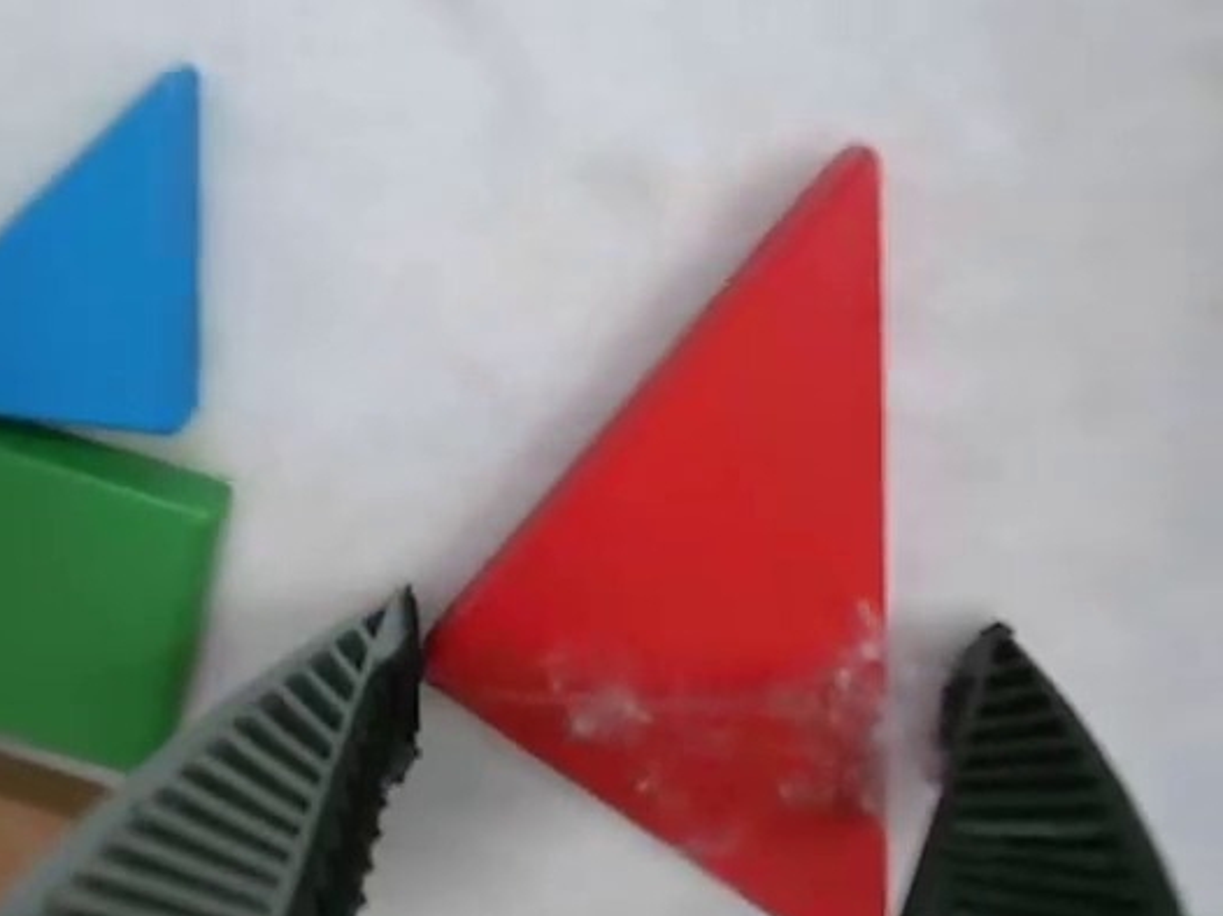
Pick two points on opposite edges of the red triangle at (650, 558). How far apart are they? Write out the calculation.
Real size ≈ 4.0 cm
Edges: (493, 560), (881, 557)
Size in pixels = √((881 - 493)² + (560 - 557)²) = 388 px
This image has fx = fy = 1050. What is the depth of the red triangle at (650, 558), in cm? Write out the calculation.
Distance from the camera = focal length · real size / size in pixels = 1050 · 4.0 / 388 = 10.8 cm
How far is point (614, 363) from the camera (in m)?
0.110
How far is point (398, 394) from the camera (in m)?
0.111
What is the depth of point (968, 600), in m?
0.120
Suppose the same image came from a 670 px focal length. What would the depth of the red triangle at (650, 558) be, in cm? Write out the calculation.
Distance from the camera = focal length · real size / size in pixels = 670 · 4.0 / 388 = 6.9 cm
